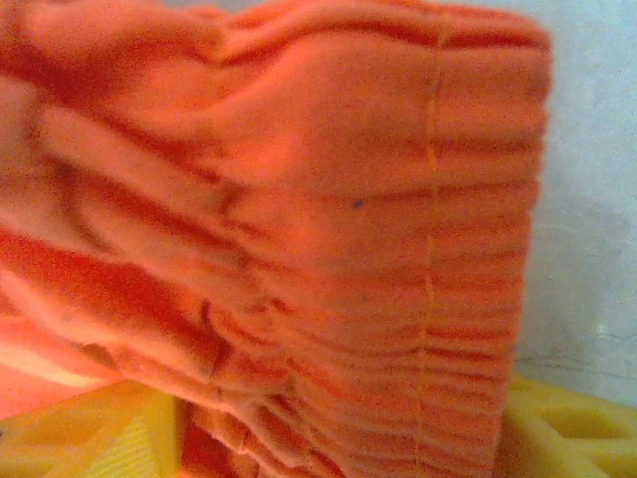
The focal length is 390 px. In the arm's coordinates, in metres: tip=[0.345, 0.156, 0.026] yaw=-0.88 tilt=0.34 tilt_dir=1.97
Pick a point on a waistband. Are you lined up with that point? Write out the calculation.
Waistband: pixel (378, 249)
Spot straight below the gripper: (320, 387)
Offset right in the image: about 0.015 m
Offset up in the image: about 0.045 m
Image right, in the arm's axes = (cos(yaw), sin(yaw)) = (cos(-0.88), sin(-0.88)) = (0.637, -0.771)
Image up, in the arm's axes = (-sin(yaw), cos(yaw)) = (0.771, 0.637)
Move = offset right * image right + offset up * image up = 0.015 * (0.637, -0.771) + 0.045 * (0.771, 0.637) = (0.044, 0.017) m
Goal = tip + move = (0.345, 0.156) + (0.044, 0.017) = (0.389, 0.173) m
Distance to move = sqrt(0.044^2 + 0.017^2) = 0.047 m
Lined up (within 0.02 m)? 0.047 >= 0.02, so no
